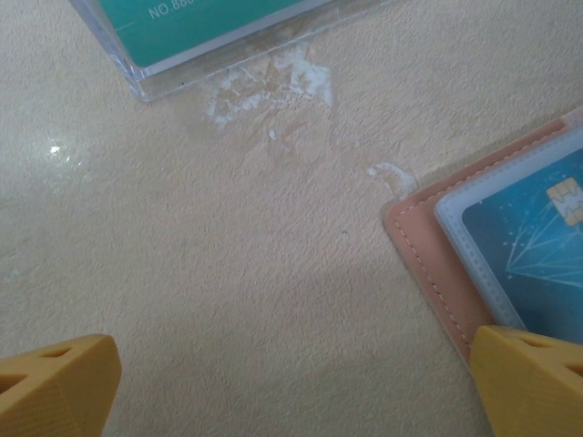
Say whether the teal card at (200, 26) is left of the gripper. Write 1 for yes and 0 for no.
1
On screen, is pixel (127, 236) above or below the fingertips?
above
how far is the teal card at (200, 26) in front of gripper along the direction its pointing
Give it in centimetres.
5.3
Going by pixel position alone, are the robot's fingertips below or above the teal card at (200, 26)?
below
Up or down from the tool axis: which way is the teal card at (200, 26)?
up
